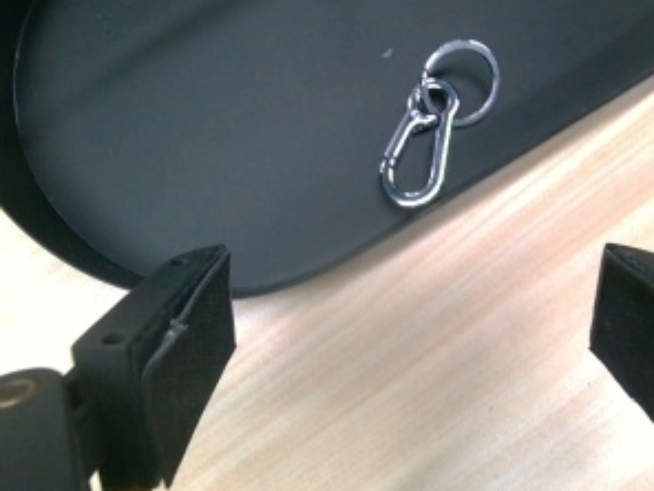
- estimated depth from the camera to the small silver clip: 18 cm
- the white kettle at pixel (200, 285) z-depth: no white kettle in this image
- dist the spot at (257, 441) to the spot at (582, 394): 12 cm
